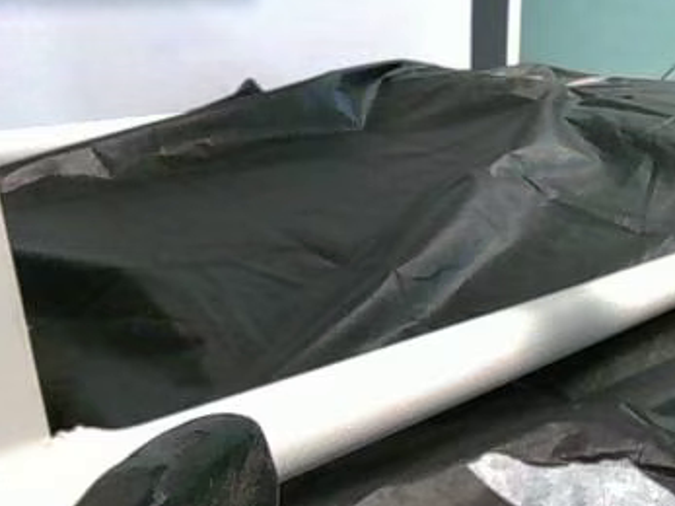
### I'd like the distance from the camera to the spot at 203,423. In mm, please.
93 mm

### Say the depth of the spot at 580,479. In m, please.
0.248 m

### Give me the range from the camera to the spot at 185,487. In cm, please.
7.8 cm

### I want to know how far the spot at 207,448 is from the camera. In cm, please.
8.6 cm

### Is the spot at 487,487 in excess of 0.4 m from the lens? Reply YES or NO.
NO

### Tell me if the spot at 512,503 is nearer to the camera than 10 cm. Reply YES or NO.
NO

